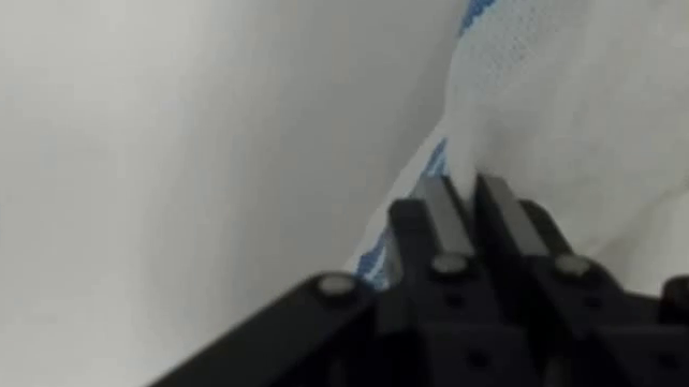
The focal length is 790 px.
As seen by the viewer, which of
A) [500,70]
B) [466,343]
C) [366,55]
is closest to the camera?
[466,343]

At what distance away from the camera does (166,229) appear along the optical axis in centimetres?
30.0

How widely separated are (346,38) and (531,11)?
0.366 ft

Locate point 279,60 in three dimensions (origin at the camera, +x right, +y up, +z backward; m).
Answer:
(-0.023, 0.047, -0.272)

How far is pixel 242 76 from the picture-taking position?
276 mm

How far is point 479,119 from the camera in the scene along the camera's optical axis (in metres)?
0.166

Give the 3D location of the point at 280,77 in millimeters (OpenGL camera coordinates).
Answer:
(-23, 41, -274)

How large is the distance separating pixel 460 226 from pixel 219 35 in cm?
15.3

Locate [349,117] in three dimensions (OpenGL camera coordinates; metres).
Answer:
(0.002, 0.027, -0.276)

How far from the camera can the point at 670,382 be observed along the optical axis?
0.322ft

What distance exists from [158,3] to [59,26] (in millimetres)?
39

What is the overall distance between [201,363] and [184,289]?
211 mm

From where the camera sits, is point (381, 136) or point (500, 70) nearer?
point (500, 70)

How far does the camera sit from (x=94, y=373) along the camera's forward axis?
1.076ft

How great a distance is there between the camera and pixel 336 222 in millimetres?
290

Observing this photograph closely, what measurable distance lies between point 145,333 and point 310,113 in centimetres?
11.6

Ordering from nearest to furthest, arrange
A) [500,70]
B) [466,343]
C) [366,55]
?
[466,343]
[500,70]
[366,55]

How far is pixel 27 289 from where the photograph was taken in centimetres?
31.9

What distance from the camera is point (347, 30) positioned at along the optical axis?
10.46 inches

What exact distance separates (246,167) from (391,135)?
0.055m

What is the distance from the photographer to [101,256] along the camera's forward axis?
1.012ft

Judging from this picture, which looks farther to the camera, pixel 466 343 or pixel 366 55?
pixel 366 55

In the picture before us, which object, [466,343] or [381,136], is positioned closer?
[466,343]
